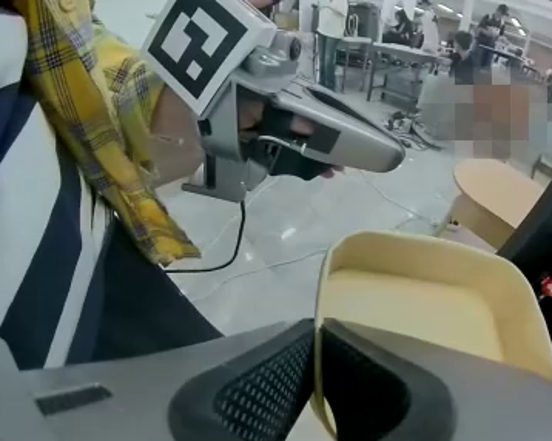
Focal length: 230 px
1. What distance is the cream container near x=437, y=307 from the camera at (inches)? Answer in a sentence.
From the lens, the cream container near x=437, y=307 is about 5.0 in away.
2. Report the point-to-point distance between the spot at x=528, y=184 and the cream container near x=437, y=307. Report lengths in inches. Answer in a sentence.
The Euclidean distance from the spot at x=528, y=184 to the cream container near x=437, y=307 measures 46.5 in.
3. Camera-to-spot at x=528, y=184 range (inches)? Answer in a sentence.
The estimated depth of the spot at x=528, y=184 from the camera is 26.6 in.
